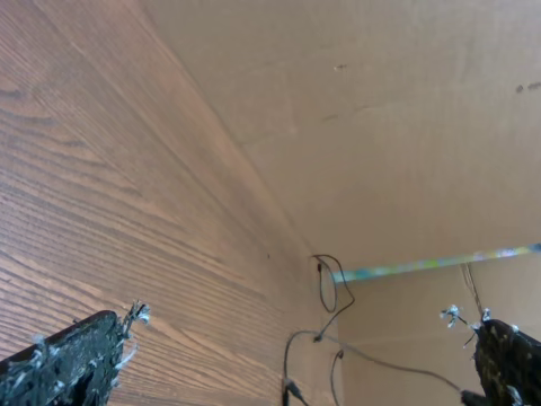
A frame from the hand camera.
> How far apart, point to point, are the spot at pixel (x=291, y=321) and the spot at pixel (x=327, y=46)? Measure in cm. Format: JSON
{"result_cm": 54.0}
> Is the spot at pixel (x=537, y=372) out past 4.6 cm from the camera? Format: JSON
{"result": true}
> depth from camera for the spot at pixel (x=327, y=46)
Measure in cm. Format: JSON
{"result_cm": 54.9}
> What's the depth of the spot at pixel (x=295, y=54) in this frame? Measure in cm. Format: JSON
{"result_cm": 56.2}
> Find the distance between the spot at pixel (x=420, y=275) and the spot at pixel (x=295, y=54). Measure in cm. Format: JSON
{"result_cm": 90.7}
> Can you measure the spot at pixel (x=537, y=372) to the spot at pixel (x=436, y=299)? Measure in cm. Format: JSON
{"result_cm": 118.9}
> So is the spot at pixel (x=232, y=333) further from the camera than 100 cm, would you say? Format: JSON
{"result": false}
